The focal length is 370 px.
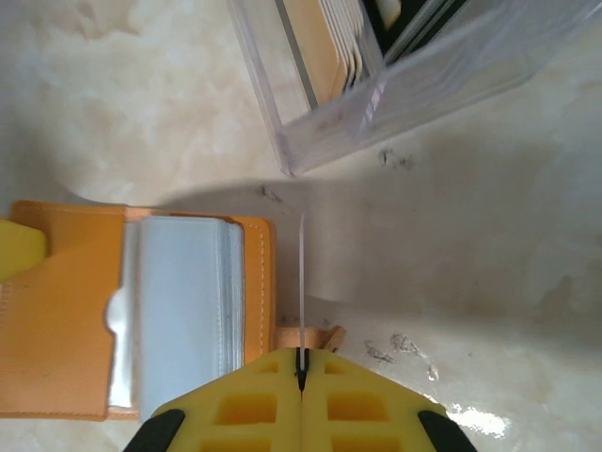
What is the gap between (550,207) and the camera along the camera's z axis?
124mm

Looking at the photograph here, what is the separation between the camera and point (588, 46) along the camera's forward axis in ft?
0.392

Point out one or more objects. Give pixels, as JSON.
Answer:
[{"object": "clear slotted tray", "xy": [376, 104]}]

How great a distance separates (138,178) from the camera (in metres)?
0.183

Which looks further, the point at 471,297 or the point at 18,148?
the point at 18,148

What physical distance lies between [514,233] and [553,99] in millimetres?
46

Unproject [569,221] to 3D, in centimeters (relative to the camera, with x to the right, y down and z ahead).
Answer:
(9.0, -0.3, 12.3)

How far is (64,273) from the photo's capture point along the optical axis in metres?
0.181

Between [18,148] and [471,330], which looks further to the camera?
[18,148]

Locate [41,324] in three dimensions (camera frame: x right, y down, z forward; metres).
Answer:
(-0.127, 0.046, 0.179)

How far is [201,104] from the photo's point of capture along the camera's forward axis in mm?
169

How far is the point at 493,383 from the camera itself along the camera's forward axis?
0.433 ft

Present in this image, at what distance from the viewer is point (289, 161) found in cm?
15.5

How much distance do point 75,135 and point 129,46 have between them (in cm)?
5.5

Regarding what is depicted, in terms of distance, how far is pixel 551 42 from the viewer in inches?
4.78

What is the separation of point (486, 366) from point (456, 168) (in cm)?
7.3

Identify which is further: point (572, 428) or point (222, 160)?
point (222, 160)

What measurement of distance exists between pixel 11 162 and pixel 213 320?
168 millimetres
